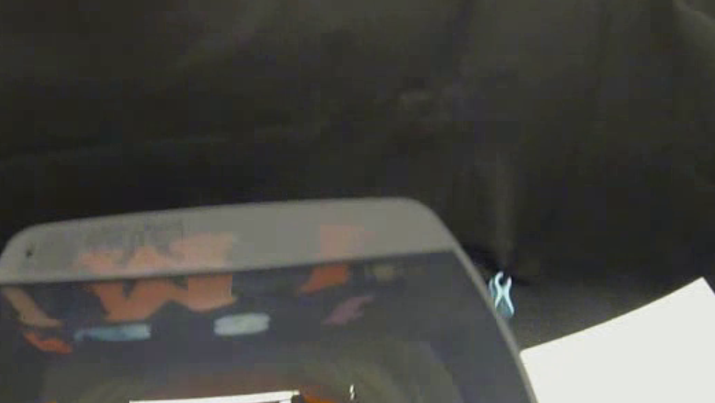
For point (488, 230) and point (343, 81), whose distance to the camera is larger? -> Point (488, 230).
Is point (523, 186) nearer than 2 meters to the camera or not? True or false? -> True.
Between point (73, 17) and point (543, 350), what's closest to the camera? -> Point (73, 17).
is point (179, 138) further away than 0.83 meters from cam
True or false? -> False.
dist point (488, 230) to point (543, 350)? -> Around 0.552 meters.
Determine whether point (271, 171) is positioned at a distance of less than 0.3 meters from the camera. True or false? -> False.
